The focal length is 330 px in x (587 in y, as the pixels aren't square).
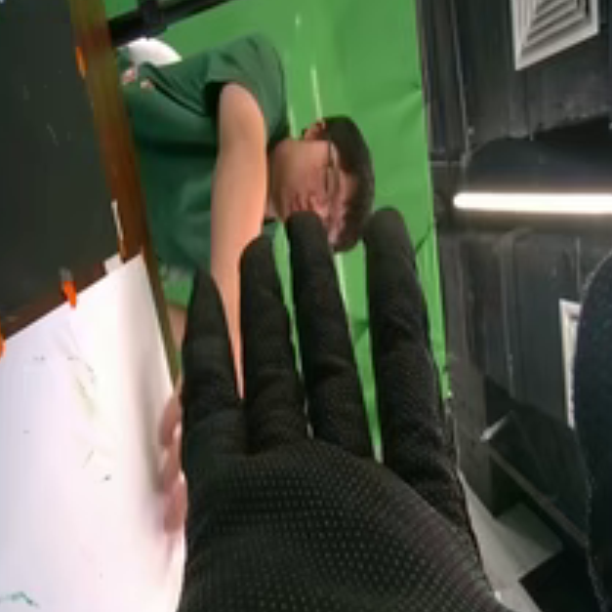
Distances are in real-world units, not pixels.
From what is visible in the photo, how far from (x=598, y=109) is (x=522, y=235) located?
560 mm

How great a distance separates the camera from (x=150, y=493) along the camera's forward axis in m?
0.337

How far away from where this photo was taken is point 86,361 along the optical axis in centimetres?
26.1

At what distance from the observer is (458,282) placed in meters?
2.742

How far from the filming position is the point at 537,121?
1926 mm

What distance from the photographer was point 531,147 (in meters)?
1.983

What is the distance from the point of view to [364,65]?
1.480 metres

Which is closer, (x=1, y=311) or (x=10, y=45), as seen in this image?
(x=1, y=311)

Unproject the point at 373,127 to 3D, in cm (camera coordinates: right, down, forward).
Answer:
(30.9, -46.3, 151.7)

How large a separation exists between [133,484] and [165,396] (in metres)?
0.137

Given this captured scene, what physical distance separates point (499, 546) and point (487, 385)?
65.8 centimetres

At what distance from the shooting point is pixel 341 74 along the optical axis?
57.91 inches

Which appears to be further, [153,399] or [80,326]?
[153,399]

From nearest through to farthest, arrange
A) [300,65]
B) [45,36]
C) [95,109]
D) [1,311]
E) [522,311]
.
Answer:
1. [1,311]
2. [45,36]
3. [95,109]
4. [300,65]
5. [522,311]

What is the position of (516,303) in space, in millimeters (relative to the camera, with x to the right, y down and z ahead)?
(1402, -11, 2182)

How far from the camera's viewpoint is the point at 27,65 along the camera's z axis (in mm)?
252

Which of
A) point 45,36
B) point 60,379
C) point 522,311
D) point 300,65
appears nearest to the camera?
point 60,379

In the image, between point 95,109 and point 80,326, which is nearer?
point 80,326

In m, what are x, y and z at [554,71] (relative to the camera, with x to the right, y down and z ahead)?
(1.368, -0.725, 1.792)

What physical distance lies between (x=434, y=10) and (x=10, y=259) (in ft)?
9.981

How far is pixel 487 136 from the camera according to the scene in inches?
90.65

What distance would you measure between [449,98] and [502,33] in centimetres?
53.8

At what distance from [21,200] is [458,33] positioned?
9.291 feet
